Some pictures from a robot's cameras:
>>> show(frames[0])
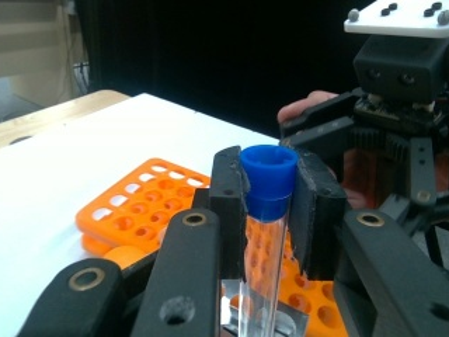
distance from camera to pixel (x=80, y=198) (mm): 352
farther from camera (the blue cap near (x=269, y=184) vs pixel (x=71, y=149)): pixel (x=71, y=149)
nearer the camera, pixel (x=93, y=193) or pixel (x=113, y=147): pixel (x=93, y=193)
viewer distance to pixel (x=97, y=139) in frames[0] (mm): 465
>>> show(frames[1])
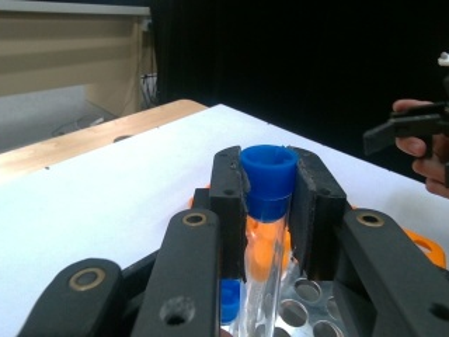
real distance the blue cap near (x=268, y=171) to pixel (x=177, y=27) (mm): 1503
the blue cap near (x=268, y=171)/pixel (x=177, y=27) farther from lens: pixel (x=177, y=27)
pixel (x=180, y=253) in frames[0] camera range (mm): 62
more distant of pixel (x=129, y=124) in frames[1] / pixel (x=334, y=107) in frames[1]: pixel (x=334, y=107) in frames[1]
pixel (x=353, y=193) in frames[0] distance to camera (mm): 215
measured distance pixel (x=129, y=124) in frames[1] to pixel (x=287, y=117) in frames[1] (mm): 851
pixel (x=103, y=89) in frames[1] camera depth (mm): 2032
